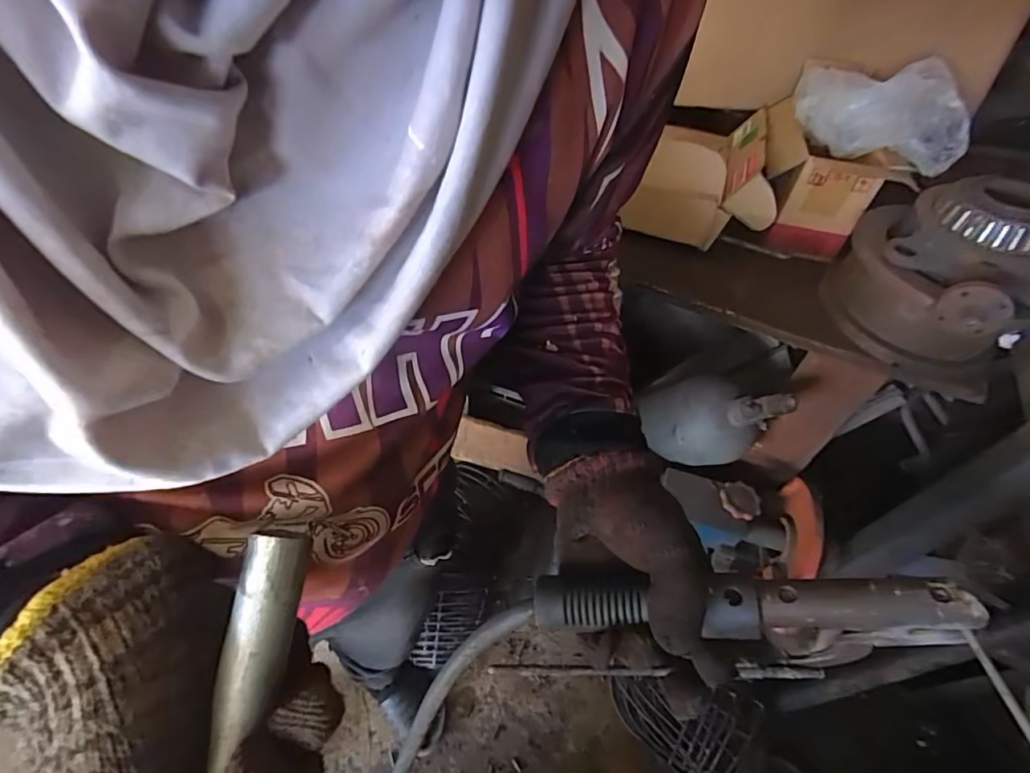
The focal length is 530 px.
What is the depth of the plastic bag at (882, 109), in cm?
70.0
